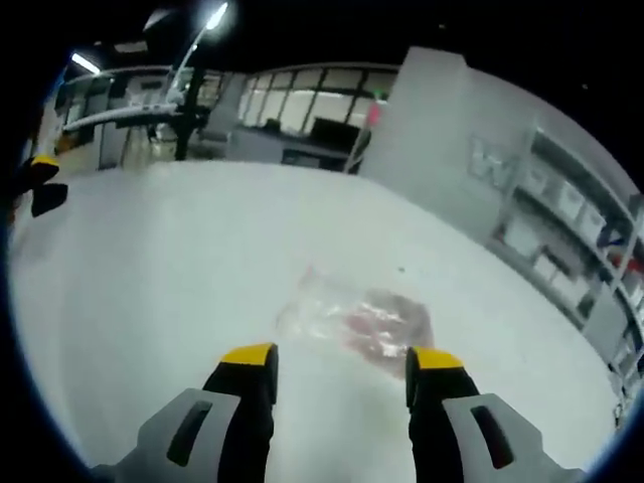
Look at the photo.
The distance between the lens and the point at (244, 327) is 13.1 centimetres.
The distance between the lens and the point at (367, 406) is 10.8 centimetres.
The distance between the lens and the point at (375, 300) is 20.8 centimetres.
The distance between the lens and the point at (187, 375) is 8.4 centimetres.
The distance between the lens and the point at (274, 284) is 18.1 centimetres.
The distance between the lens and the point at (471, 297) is 29.4 centimetres.
